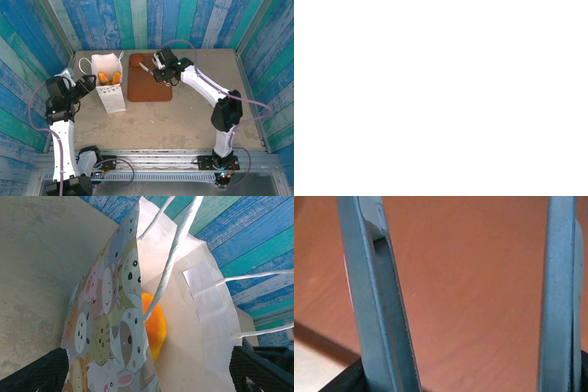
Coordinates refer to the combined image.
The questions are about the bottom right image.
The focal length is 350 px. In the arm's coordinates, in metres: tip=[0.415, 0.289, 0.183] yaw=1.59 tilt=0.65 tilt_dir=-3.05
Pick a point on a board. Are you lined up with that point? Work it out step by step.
Board: at (469, 217)
Spot straight below the gripper: (488, 331)
Error right in the picture ≈ -0.013 m
Error up in the picture ≈ 0.087 m
Picture right, in the arm's axes = (cos(yaw), sin(yaw)) = (cos(1.59), sin(1.59)) = (-0.019, 1.000)
Picture up, in the arm's axes = (-sin(yaw), cos(yaw)) = (-1.000, -0.019)
Move = error right · picture right + error up · picture up = -0.013 · (-0.019, 1.000) + 0.087 · (-1.000, -0.019) = (-0.087, -0.015) m
New position = tip + move = (0.415, 0.289) + (-0.087, -0.015) = (0.328, 0.274) m
Distance to move = √((-0.087)² + (-0.015)²) = 0.088 m
Lined up (within 0.02 m)? 0.088 ≥ 0.02, so no
